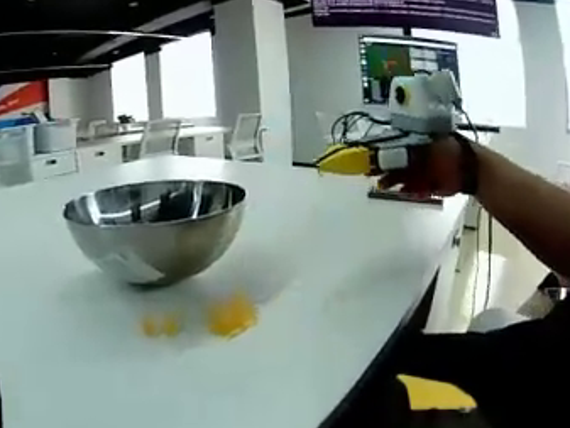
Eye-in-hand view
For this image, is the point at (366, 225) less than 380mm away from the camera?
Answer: No.
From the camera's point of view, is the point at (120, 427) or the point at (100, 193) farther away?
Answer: The point at (100, 193).
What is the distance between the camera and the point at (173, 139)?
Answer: Around 2924mm.
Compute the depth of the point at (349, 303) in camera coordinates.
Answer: Around 336mm.
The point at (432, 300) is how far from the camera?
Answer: Around 539mm.
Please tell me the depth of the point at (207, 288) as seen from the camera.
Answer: Around 358mm.
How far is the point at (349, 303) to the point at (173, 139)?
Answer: Around 2873mm.
